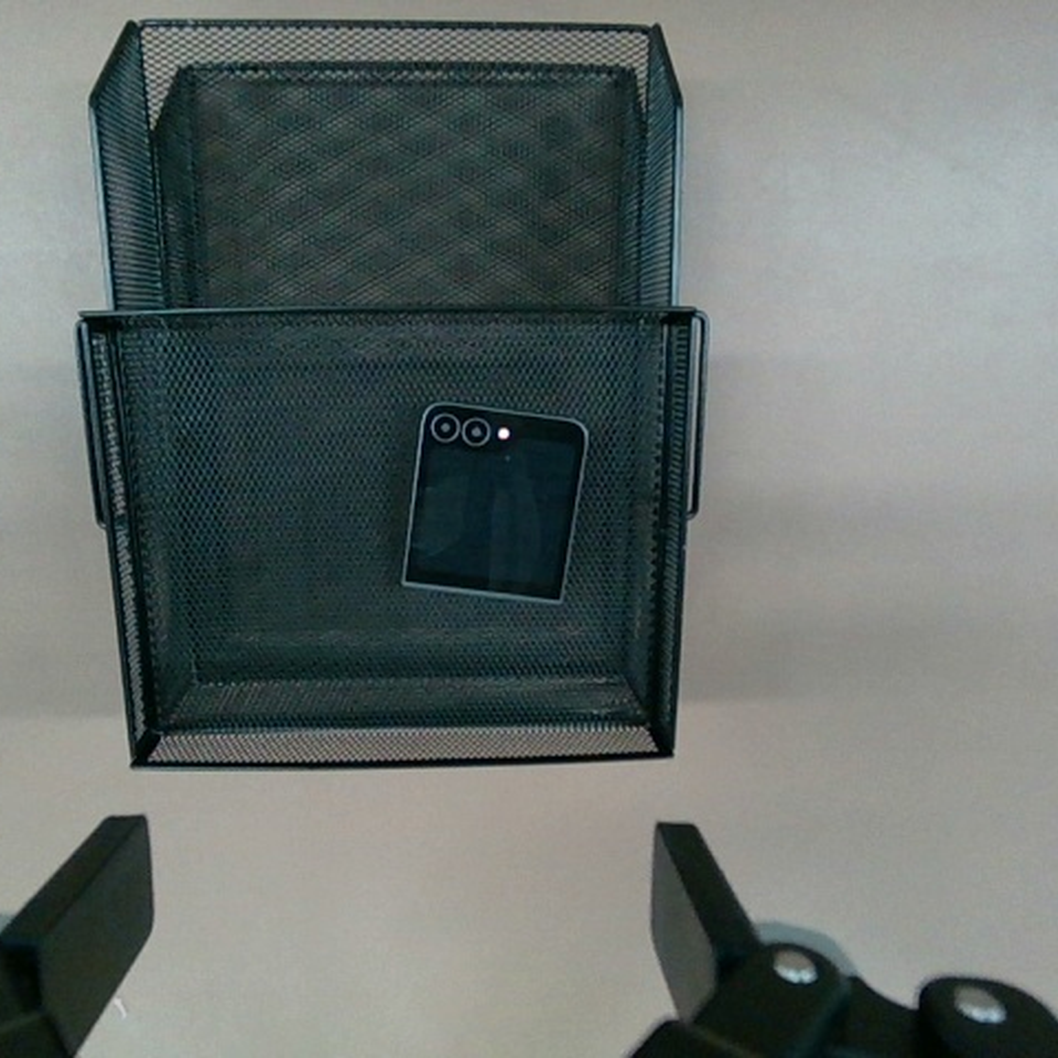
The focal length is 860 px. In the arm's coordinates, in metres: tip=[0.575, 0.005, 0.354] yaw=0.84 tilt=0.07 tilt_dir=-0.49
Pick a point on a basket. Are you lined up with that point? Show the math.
Basket: at (252, 430)
Going straight down, the gripper lands at: (427, 576)
Offset right in the picture ≈ -0.102 m
Offset up in the picture ≈ 0.056 m
Picture right, in the arm's axes = (cos(yaw), sin(yaw)) = (cos(0.84), sin(0.84)) = (0.667, 0.745)
Picture up, in the arm's axes = (-sin(yaw), cos(yaw)) = (-0.745, 0.667)
Move = offset right × picture right + offset up × picture up = -0.102 × (0.667, 0.745) + 0.056 × (-0.745, 0.667) = (-0.110, -0.039) m
New position = tip + move = (0.575, 0.005) + (-0.110, -0.039) = (0.465, -0.034) m
Length of the move = √((-0.110)² + (-0.039)²) = 0.117 m
Lined up (within 0.02 m)? 0.117 ≥ 0.02, so no
